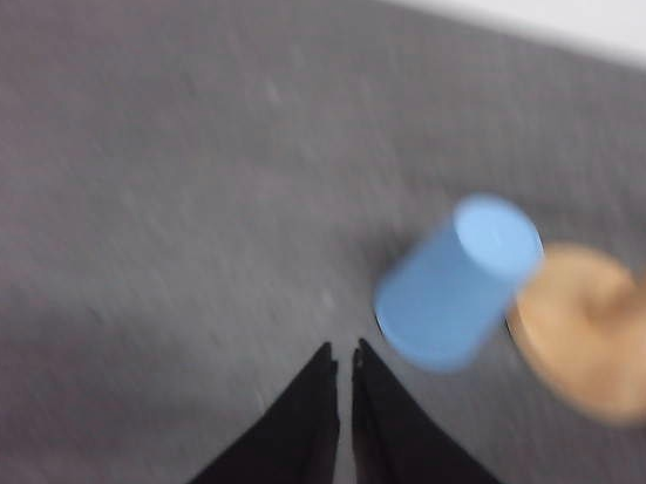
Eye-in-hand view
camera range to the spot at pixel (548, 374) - 39.2 centimeters
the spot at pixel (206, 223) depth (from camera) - 41.2 centimeters
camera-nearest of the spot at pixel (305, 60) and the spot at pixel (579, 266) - The spot at pixel (579, 266)
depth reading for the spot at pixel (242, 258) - 40.1 centimeters
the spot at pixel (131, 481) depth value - 29.7 centimeters
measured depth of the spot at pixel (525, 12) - 70.9 centimeters
